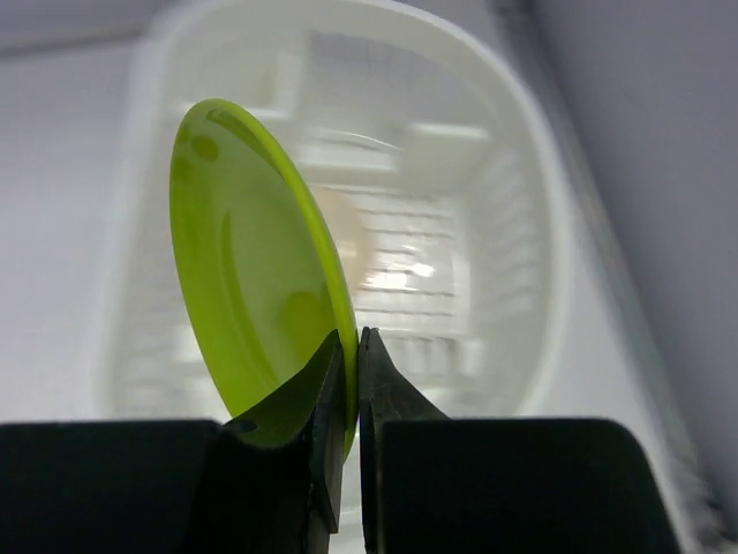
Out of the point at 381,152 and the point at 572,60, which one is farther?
the point at 572,60

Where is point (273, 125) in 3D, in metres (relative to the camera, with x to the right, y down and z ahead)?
(-0.090, -0.143, 0.419)

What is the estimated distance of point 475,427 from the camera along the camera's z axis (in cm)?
3.4

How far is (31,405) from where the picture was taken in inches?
17.26

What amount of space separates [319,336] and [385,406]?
0.094 m

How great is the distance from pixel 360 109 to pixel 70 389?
15.40 inches

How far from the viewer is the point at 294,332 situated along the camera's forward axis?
19.2 cm

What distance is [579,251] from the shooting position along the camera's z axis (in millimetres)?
518

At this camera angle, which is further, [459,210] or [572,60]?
[572,60]

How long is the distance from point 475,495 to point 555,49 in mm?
693

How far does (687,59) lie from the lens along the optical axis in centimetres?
42.0

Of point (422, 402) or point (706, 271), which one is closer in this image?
point (422, 402)

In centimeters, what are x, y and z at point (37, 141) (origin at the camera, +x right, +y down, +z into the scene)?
(-38.1, -15.8, 51.4)

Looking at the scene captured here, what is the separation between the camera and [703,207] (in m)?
0.436

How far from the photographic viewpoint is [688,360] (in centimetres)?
49.0

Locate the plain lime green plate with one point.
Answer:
[249,260]

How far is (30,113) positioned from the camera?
1.716 feet

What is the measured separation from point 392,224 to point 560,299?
202 millimetres
